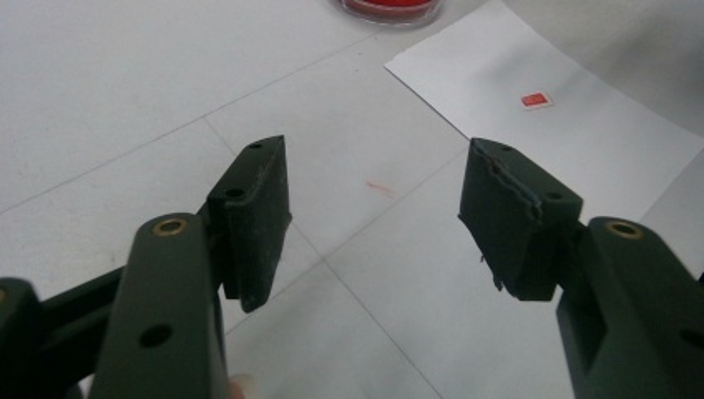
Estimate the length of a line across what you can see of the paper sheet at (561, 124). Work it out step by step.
Physical size: about 14.8 cm
Endpoints: (434, 37), (661, 192)
Size in the image = sqrt((661 - 434)^2 + (192 - 37)^2) = 275 px
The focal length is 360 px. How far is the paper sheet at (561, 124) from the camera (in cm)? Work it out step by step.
Depth = focal length * physical size / size in the image = 360 * 14.8 / 275 = 19.4 cm
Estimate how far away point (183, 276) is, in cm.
6.2
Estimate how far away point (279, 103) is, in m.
0.18
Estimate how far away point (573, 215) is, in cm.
7.6
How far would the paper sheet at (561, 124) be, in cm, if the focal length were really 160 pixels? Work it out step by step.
Depth = focal length * physical size / size in the image = 160 * 14.8 / 275 = 8.6 cm
